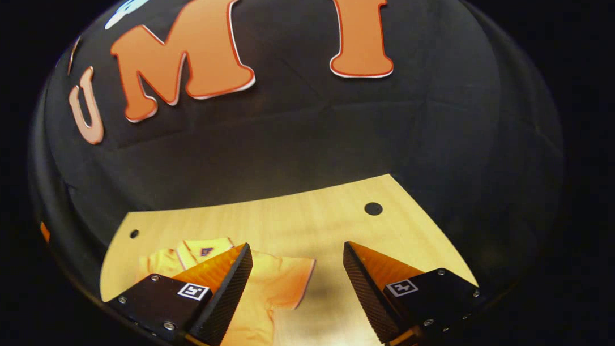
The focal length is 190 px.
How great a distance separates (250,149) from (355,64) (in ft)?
1.123

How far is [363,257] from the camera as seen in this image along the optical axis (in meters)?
0.113

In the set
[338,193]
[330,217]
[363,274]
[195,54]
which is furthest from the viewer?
[338,193]

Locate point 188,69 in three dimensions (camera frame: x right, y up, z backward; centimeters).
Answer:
(-24.2, 24.6, -25.6)

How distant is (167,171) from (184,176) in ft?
0.198

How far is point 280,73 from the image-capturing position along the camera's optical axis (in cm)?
31.5

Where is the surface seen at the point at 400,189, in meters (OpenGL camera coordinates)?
(0.301, -0.064, -0.527)

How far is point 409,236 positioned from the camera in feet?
1.227

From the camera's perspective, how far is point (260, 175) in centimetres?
50.2

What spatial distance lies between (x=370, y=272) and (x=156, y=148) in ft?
1.799

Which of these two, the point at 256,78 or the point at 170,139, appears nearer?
the point at 256,78

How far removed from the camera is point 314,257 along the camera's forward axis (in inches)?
14.59

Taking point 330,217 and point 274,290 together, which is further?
point 330,217

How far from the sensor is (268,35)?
0.252 metres

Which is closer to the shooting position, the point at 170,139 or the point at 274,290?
the point at 274,290

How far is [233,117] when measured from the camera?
36.5 cm

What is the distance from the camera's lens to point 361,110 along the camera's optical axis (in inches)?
16.06

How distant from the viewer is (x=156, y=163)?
1.303 ft

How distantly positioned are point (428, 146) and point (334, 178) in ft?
1.181

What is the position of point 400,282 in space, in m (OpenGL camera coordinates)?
(0.050, -0.065, -0.069)

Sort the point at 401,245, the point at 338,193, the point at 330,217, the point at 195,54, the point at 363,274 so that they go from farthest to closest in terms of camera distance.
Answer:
1. the point at 338,193
2. the point at 330,217
3. the point at 401,245
4. the point at 195,54
5. the point at 363,274

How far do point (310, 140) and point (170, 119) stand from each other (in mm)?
363

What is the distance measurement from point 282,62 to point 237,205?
1.597 feet
